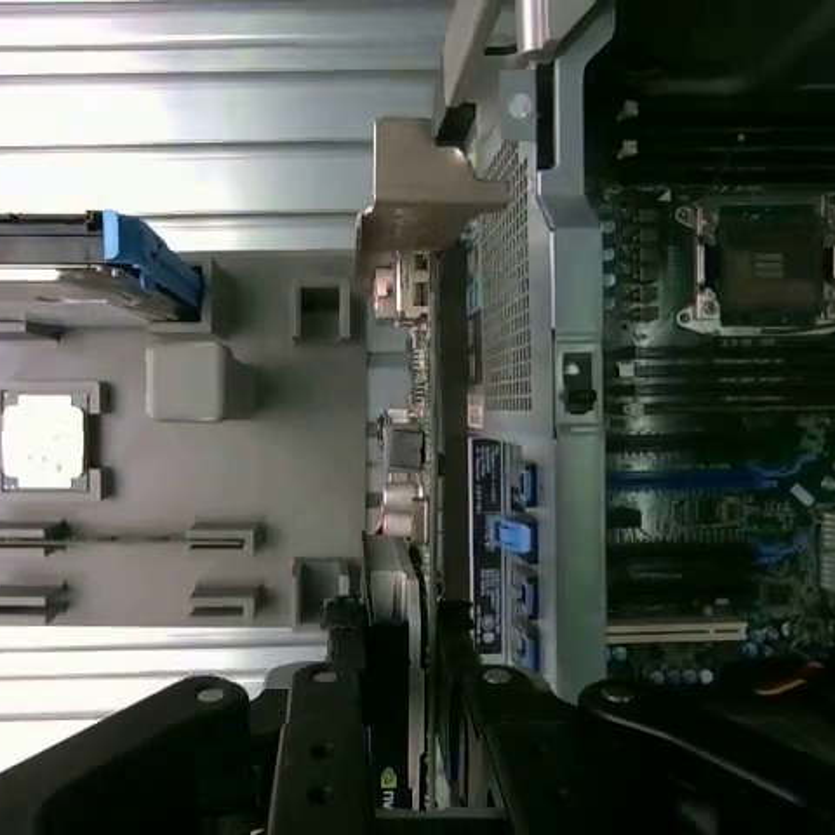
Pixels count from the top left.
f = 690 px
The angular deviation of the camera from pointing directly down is 4 degrees.
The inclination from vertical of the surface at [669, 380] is 86 degrees.
